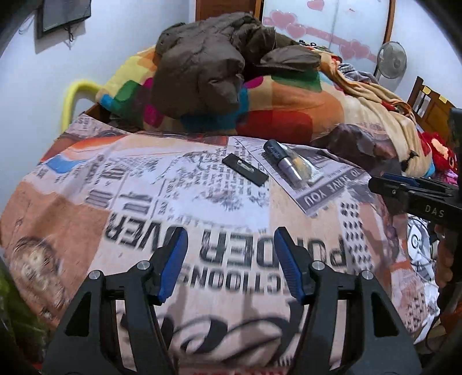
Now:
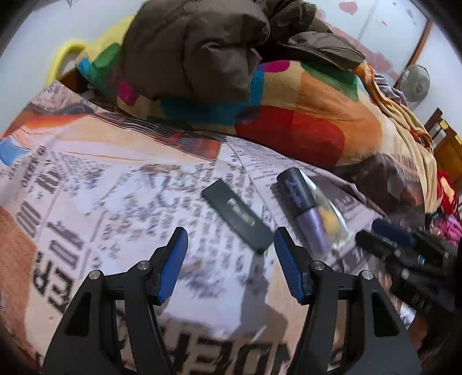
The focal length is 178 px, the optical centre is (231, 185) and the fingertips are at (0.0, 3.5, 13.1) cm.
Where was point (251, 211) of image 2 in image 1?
[251, 165]
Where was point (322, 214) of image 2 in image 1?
[294, 161]
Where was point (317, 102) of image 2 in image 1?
[287, 100]
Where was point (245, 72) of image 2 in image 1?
[234, 92]
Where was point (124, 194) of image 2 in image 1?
[176, 169]
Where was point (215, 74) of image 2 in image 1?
[218, 97]
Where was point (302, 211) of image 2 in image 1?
[279, 159]
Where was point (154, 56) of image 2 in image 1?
[180, 91]
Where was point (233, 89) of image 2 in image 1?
[229, 104]
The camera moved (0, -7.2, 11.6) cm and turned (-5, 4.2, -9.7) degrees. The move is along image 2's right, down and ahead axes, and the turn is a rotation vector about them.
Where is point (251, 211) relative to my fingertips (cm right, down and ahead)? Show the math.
In image 1: (251, 165)
Lens distortion: small
Corrected for the turn = (251, 165) rotated by (5, -4.2, 9.7) degrees = (243, 152)
Shift in y = 152 - 211 = -59 px
Pixels from centre = 152 - 185 = -33 px
Depth = (focal length × move down - pixels from centre × move ahead) / shift = (178 × (-7.2) - (-33) × 11.6) / (-59) = (-1281.6 - (-382.8)) / (-59) = -898.8 / (-59) = 15.2 cm
Right of the camera = (x - centre x) × depth / focal length = (251 - 231) × 15.2 / 178 = 1.7 cm
Down from the camera = (y - centre y) × depth / focal length = (211 - 185) × 15.2 / 178 = 2.2 cm
From the fingertips = (right, down, depth) - fingertips = (1.7, 2.2, 15.2) - (0.0, 3.5, 13.1) = (1.7, -1.3, 2.1) cm
Between the fingers? no
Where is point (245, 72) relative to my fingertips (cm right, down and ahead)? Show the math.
In image 1: (234, 92)
Lens distortion: too large to triangulate
Depth by eye ≈ 15.3 cm
Right of the camera ≈ 1.5 cm
Down from the camera ≈ -11.5 cm
From the fingertips = (right, down, depth) - fingertips = (1.5, -11.5, 15.3) - (0.0, 3.5, 13.1) = (1.5, -15.0, 2.2) cm
Between the fingers? no
